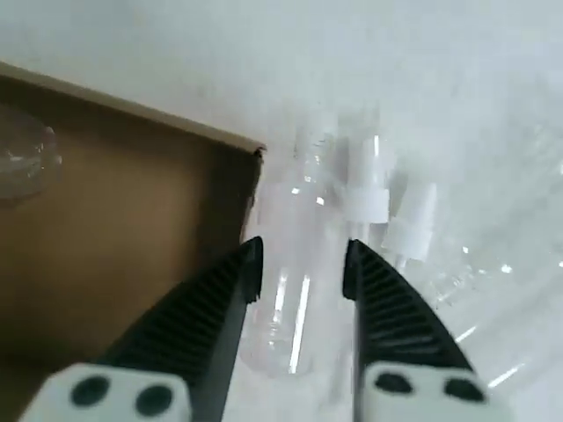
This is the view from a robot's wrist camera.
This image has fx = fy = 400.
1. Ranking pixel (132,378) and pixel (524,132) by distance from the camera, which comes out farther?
I'd go with pixel (524,132).
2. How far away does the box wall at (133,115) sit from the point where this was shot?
19.7 cm.
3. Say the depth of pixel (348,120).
Its depth is about 20.0 cm.
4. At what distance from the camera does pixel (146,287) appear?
21.2 cm from the camera.
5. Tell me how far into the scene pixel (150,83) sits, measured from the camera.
Close to 20.0 cm.
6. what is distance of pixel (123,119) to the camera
Maybe 19.8 cm.
